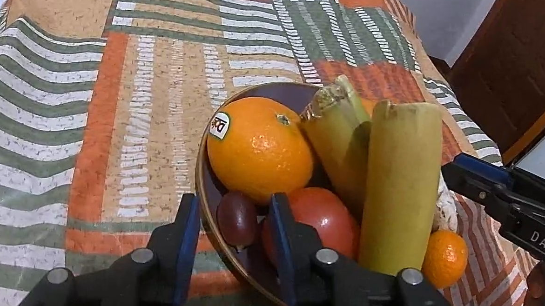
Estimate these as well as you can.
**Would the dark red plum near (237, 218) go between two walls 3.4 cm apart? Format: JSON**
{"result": true}

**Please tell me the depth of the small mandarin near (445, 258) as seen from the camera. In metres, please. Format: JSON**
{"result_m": 0.12}

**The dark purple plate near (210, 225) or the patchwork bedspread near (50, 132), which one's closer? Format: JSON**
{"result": "dark purple plate"}

